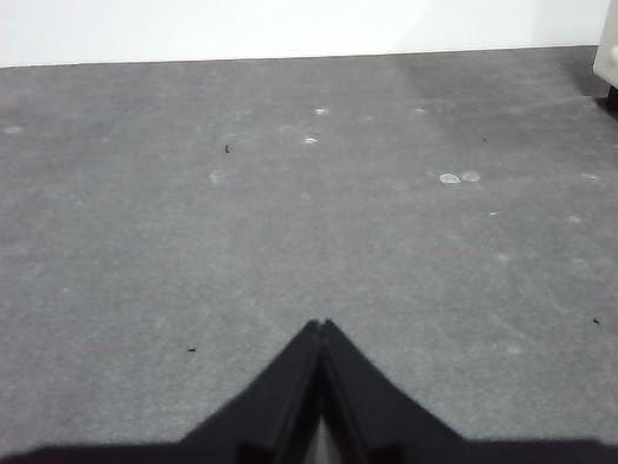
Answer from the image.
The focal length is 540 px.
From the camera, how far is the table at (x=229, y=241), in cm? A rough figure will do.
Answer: roughly 36 cm
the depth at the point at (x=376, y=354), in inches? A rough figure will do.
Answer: roughly 11 in
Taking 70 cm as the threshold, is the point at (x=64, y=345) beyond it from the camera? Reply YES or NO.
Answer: NO
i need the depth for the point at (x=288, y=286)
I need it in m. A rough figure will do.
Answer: roughly 0.32 m
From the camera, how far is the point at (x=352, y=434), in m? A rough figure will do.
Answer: roughly 0.08 m
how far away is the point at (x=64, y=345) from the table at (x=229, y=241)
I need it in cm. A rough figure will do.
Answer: roughly 12 cm
